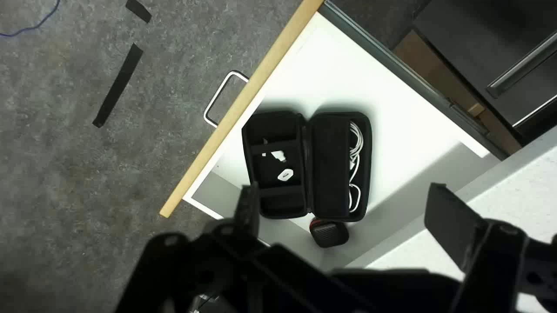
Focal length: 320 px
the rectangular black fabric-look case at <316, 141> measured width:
22.3 cm
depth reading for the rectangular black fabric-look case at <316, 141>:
55.4 cm
